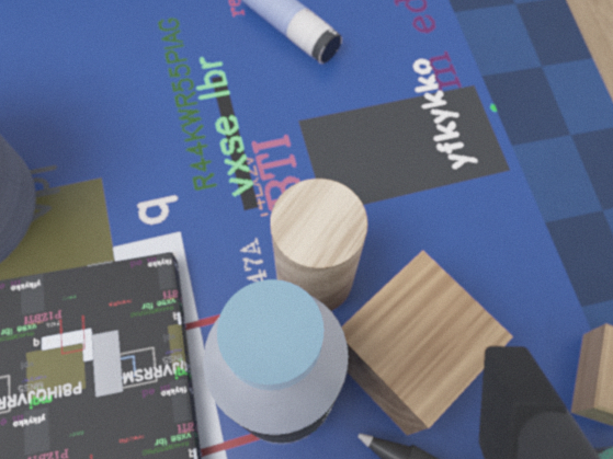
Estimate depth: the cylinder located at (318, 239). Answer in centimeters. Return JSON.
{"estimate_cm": 24.7}

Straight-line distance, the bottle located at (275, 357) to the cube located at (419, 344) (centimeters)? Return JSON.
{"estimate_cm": 10.4}

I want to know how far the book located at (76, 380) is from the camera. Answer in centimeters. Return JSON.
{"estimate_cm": 28.8}

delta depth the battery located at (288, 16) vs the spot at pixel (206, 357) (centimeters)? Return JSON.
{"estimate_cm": 15.7}

